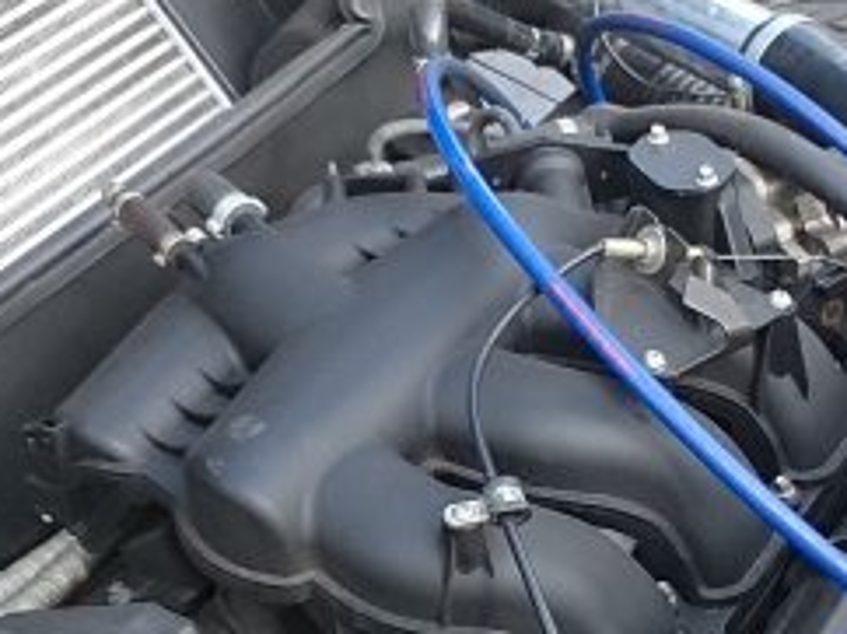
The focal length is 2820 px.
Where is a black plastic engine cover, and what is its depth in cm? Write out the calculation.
Location: (386, 439)
Edges: (92, 376), (834, 467)
Span in the image = √((834 − 92)² + (467 − 376)²) = 748 px
Actual span ≈ 43.4 cm
Distance from the camera = focal length × actual span ÷ span in the image = 2820 × 43.4 ÷ 748 = 163.6 cm
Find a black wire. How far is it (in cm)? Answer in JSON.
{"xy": [544, 614], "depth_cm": 155.0}
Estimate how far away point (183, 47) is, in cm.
209.3
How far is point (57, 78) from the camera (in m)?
2.01
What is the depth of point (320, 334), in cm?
167.0
